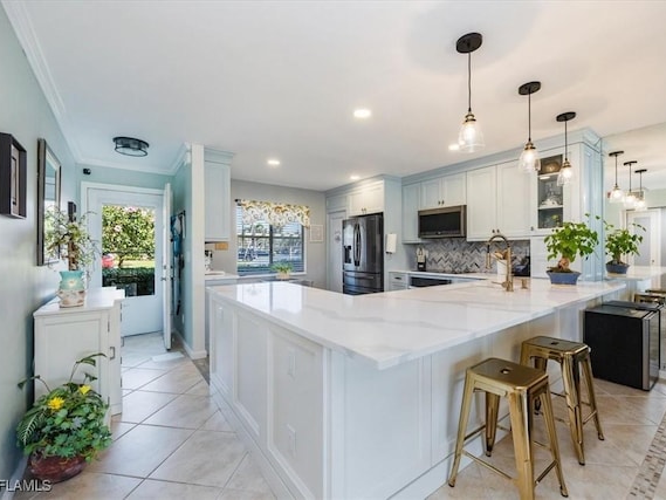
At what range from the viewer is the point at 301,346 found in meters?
1.41

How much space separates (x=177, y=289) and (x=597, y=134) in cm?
534

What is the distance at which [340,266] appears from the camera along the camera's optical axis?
6030mm

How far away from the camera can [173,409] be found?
2.56 m

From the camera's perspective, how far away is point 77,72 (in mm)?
2233

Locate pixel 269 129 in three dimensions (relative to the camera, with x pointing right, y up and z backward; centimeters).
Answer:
(-62, 119, -323)

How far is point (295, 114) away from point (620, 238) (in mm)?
3456

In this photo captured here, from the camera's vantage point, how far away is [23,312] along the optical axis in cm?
196

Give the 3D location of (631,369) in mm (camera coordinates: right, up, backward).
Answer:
(2599, -1039, -2724)

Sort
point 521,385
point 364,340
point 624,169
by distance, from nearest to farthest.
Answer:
point 364,340 < point 521,385 < point 624,169

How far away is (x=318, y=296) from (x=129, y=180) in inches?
153

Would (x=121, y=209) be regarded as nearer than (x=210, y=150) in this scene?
No

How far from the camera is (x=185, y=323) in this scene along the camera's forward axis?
4.13 m

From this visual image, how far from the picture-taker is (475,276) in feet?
13.2

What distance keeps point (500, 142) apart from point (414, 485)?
133 inches

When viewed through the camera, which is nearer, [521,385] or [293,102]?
[521,385]

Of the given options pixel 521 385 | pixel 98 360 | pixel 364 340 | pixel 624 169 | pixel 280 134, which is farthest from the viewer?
pixel 624 169

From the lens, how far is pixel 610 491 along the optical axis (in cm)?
155

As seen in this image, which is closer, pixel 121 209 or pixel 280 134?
pixel 280 134

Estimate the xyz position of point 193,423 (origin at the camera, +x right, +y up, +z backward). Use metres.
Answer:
(-0.98, -1.23, -2.34)

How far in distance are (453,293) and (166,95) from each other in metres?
2.64

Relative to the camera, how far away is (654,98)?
2.44 metres

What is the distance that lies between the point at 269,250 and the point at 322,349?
4.78m
